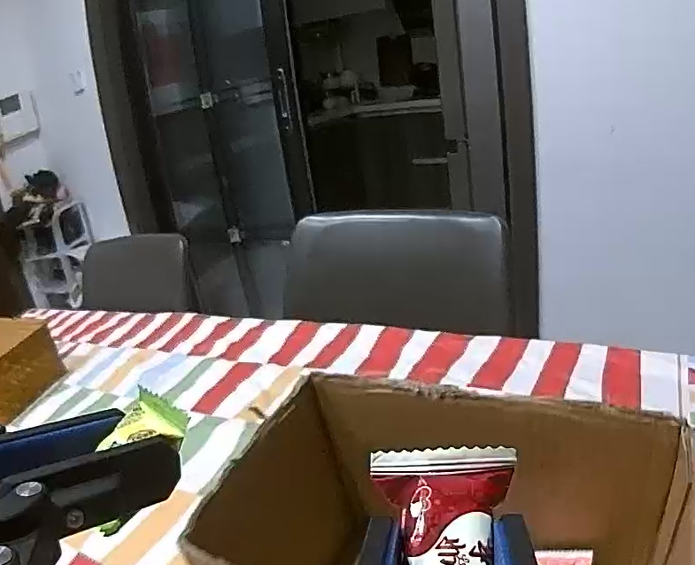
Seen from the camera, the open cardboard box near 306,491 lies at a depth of 13 in.
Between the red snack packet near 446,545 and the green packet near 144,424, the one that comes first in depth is the red snack packet.
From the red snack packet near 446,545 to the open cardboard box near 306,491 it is 10 in.
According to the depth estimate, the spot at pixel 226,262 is 82 in from the camera.
